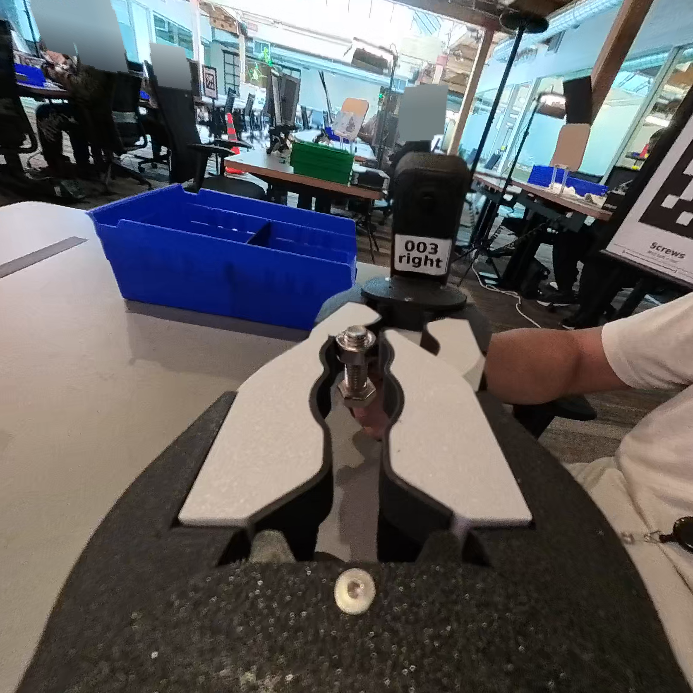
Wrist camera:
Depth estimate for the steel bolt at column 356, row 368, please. 14.0 centimeters.
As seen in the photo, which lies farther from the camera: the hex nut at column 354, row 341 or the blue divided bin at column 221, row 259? The blue divided bin.
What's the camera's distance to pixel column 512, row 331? 42.3 centimeters.
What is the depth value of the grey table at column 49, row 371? 30.9 centimeters.
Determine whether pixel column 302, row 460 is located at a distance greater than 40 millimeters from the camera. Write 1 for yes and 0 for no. 1
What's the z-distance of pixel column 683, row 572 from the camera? 27.4 centimeters.
